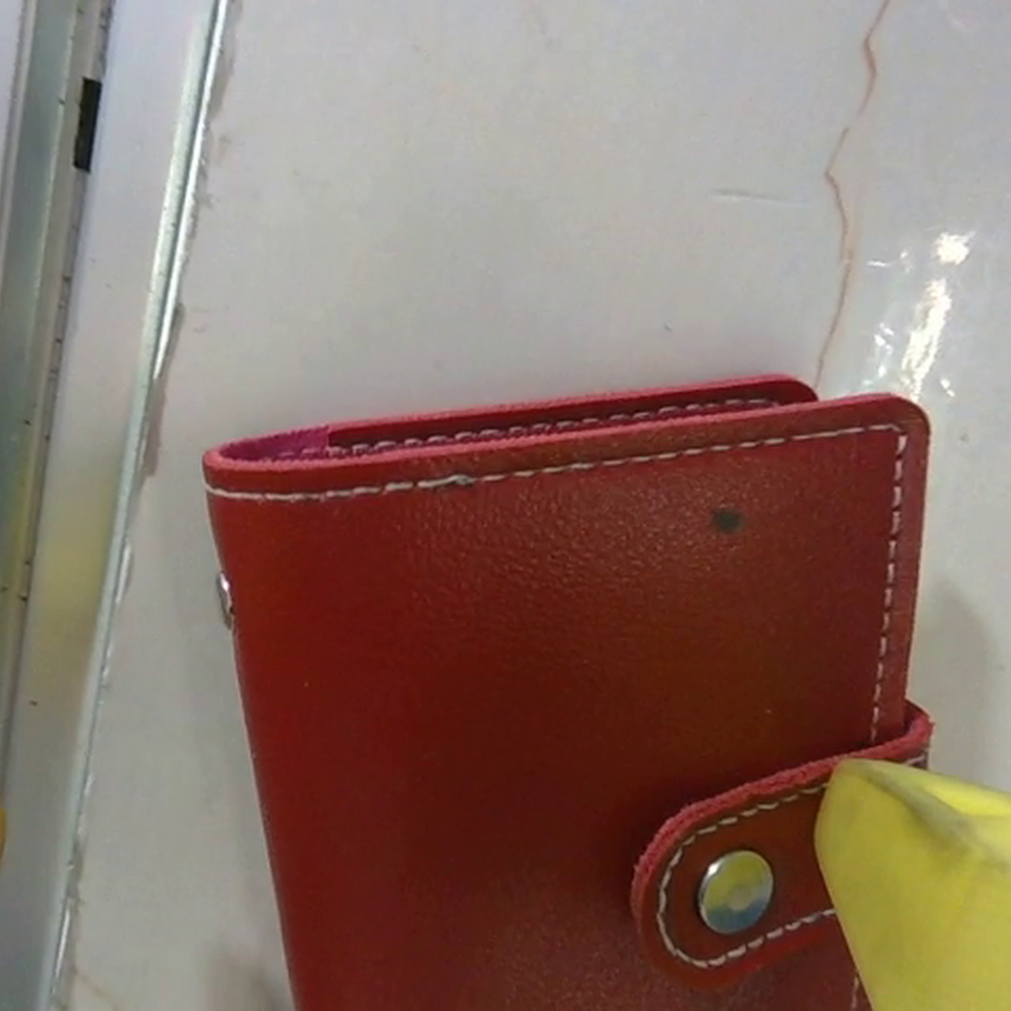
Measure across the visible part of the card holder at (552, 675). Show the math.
Physical span ≈ 7.5 cm
Edge pixels: (242, 698), (906, 693)
Span in pixels = √((906 − 242)² + (698 − 693)²) = 664 px
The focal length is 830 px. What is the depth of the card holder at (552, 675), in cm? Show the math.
Depth = focal length × physical span ÷ span in pixels = 830 × 7.5 ÷ 664 = 9.4 cm
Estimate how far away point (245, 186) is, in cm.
9.3
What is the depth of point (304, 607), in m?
0.08
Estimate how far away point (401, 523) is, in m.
0.08
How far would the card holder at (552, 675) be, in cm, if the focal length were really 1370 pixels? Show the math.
Depth = focal length × physical span ÷ span in pixels = 1370 × 7.5 ÷ 664 = 15.5 cm
